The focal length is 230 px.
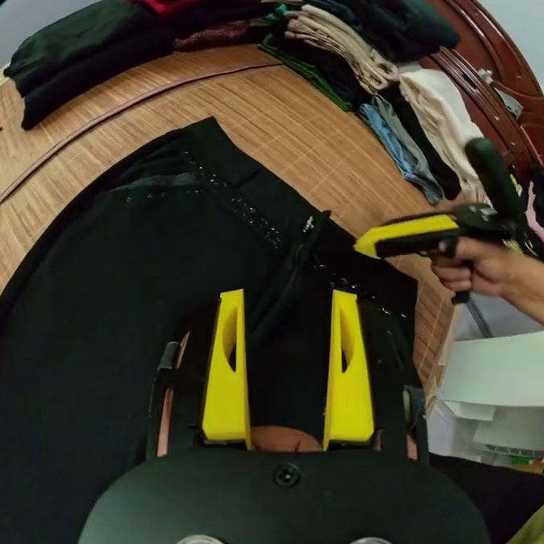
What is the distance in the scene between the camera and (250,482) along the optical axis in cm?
4.1

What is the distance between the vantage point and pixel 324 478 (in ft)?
0.132

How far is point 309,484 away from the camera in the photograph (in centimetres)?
3.9

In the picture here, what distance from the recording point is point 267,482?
0.133ft

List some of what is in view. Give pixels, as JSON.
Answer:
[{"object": "black pants", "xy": [112, 323]}]
